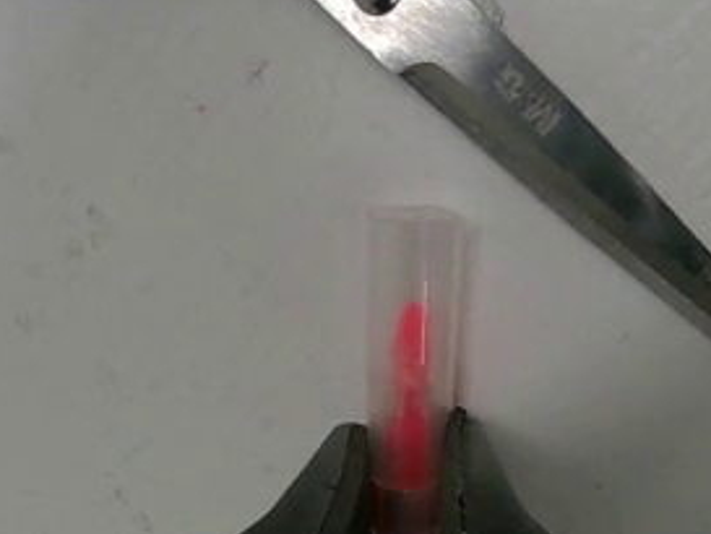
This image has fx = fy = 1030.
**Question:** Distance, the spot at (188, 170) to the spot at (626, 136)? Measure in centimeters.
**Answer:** 6.3 cm

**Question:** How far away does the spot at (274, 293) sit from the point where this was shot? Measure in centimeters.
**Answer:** 15.4 cm

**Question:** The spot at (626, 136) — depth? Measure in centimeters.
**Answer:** 13.1 cm

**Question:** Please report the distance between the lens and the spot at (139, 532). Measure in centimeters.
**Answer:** 17.3 cm

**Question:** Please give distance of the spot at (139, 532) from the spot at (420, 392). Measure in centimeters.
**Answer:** 6.0 cm

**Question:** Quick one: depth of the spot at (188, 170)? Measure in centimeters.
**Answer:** 15.4 cm

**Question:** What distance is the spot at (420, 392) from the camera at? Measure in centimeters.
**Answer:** 14.4 cm

